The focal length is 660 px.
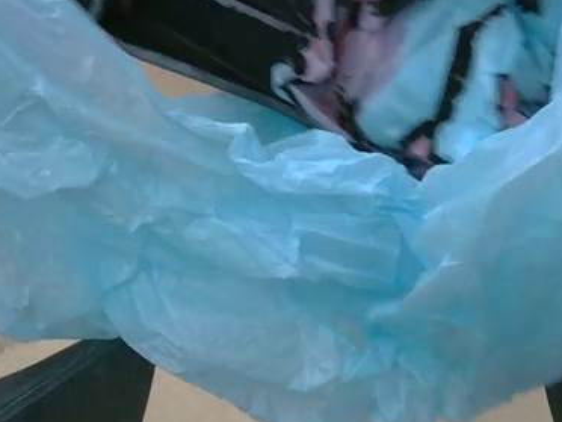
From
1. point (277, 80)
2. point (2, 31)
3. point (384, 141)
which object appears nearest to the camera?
point (2, 31)

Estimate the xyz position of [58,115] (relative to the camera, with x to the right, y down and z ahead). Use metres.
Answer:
(-0.031, -0.014, 0.098)

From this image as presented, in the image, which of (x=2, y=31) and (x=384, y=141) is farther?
(x=384, y=141)

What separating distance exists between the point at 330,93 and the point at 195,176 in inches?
2.54

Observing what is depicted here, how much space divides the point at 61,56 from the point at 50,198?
2.0 cm

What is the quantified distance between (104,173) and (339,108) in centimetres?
7.1

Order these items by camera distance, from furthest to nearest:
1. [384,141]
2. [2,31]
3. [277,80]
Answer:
[277,80]
[384,141]
[2,31]

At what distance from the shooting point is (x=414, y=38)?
14.5 centimetres

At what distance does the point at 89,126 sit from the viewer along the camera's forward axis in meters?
0.099

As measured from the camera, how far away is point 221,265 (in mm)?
104

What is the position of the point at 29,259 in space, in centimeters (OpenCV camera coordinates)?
(-3.7, 0.7, 10.2)

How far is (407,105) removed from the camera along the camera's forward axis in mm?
148

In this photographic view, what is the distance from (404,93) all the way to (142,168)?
0.070m

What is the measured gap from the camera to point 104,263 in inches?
4.13

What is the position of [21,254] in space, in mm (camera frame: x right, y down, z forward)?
(-38, 7, 102)

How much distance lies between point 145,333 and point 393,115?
0.252 feet

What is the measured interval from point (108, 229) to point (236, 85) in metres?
0.084

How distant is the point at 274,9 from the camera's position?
0.166 m

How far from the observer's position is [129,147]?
100mm

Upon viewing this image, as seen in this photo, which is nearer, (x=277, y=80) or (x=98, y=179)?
(x=98, y=179)

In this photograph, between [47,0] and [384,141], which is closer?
[47,0]

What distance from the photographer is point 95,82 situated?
0.322 ft

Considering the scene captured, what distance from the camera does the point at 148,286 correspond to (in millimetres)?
105
